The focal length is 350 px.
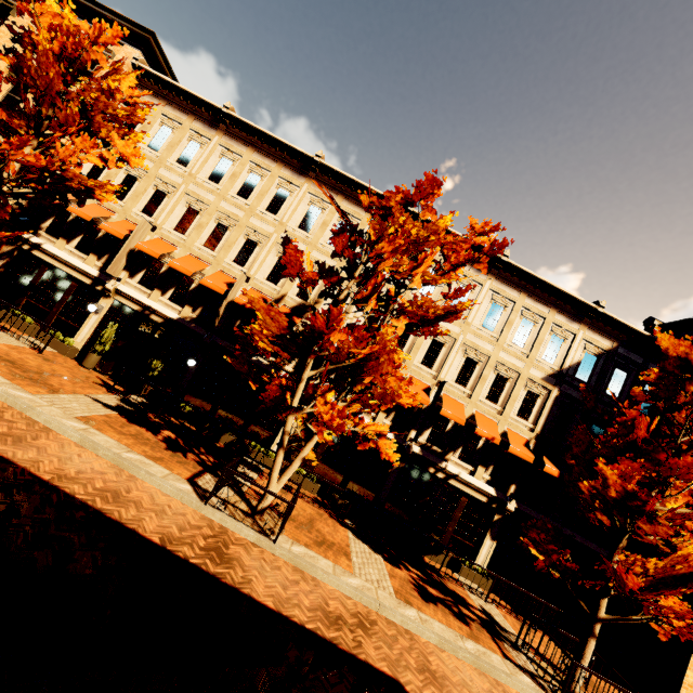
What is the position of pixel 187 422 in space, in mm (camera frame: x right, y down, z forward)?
(-6699, 3224, 14633)

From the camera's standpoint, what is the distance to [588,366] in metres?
16.5

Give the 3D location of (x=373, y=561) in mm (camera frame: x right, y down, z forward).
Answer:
(826, 6693, 10789)

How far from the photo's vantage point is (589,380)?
16.4m

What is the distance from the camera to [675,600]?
955 centimetres

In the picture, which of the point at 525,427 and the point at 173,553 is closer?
the point at 173,553

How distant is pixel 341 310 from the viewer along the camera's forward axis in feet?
26.2

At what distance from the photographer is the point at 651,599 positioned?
941 cm

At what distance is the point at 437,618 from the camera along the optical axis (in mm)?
9422

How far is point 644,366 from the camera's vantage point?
16.5 m

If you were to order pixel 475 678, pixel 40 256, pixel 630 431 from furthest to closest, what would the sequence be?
pixel 40 256
pixel 630 431
pixel 475 678

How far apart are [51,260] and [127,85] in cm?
860

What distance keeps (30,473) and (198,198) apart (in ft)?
45.3

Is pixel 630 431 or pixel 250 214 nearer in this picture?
pixel 630 431

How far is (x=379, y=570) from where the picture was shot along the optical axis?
10406 millimetres

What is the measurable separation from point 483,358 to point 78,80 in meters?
17.5

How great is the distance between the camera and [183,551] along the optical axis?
22.0ft

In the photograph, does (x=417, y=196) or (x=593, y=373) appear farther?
(x=593, y=373)

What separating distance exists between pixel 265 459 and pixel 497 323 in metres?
12.3

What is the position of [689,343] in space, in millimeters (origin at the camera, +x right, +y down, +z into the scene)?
(9543, -75, 9648)

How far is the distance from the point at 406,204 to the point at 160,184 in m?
12.8

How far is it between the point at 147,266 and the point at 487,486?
18.3 meters

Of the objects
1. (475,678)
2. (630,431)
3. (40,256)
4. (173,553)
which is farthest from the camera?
(40,256)
